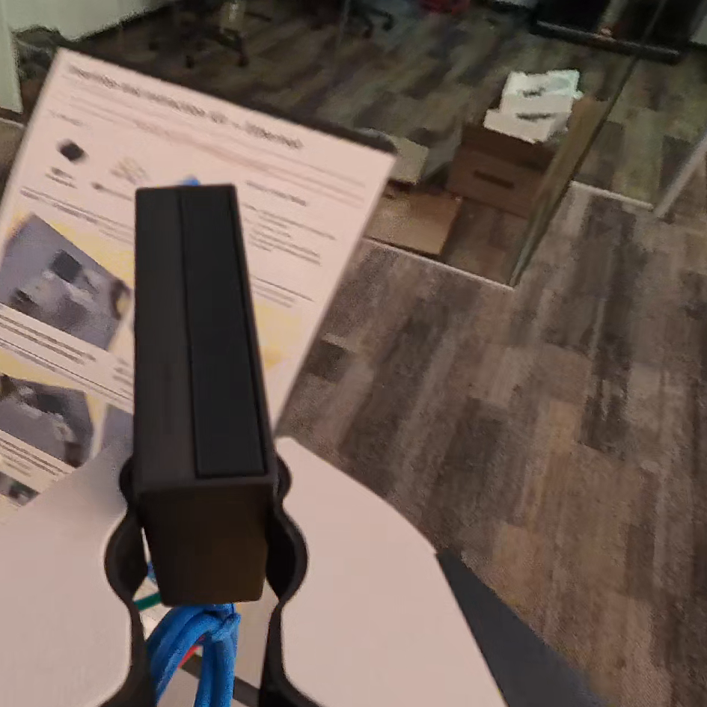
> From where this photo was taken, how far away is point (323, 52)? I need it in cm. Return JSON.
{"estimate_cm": 512}
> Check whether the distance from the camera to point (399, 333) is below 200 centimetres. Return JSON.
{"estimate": false}
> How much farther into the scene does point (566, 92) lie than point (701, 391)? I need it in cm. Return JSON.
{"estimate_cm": 74}
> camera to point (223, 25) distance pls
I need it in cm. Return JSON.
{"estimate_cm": 484}
